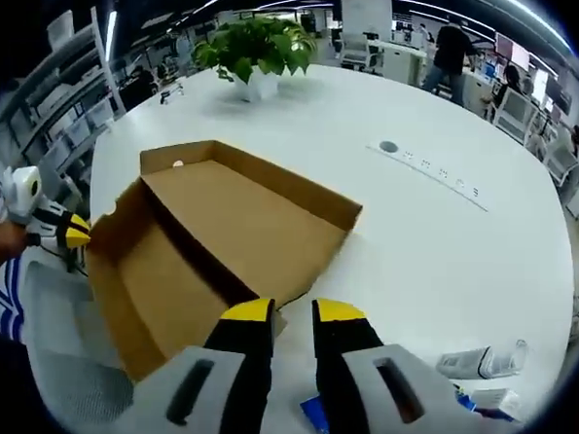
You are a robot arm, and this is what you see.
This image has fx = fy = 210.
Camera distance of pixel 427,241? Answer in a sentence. Along the camera's viewing axis, pixel 427,241 is 24.3 centimeters out.
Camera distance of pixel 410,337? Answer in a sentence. Along the camera's viewing axis, pixel 410,337 is 17.6 centimeters out.
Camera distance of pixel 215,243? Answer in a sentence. Along the camera's viewing axis, pixel 215,243 is 18.3 centimeters out.
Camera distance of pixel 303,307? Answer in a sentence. Along the camera's viewing axis, pixel 303,307 is 21.9 centimeters out.
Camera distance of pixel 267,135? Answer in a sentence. Along the camera's viewing axis, pixel 267,135 is 44.4 centimeters out.
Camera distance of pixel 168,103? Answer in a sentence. Along the camera's viewing axis, pixel 168,103 is 81.5 centimeters out.
